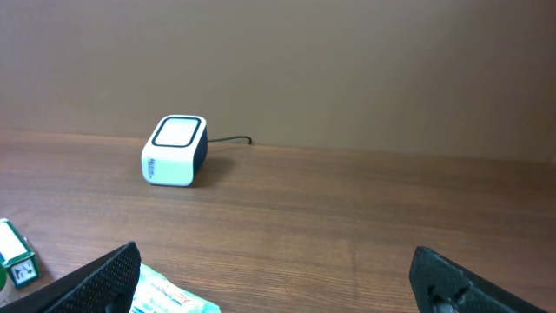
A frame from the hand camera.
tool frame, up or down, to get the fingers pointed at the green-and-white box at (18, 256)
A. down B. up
A. down
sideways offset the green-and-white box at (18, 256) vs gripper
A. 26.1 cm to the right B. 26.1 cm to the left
B. 26.1 cm to the left
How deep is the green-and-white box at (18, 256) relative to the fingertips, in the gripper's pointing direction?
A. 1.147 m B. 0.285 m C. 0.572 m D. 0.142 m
D. 0.142 m
